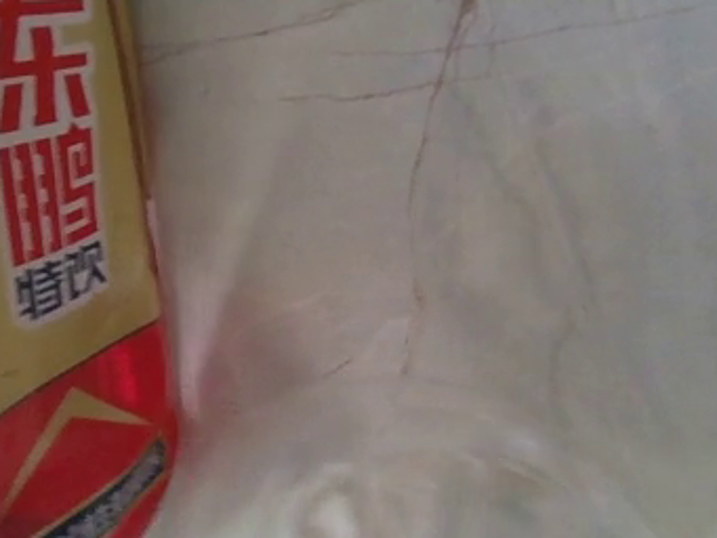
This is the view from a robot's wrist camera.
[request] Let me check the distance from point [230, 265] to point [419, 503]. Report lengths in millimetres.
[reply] 43
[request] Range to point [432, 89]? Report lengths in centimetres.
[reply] 9.4
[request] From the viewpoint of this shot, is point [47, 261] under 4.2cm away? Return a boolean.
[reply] False
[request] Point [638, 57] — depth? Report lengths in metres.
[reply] 0.080
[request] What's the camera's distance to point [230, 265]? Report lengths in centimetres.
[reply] 12.0
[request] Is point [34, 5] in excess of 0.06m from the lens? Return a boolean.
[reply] True
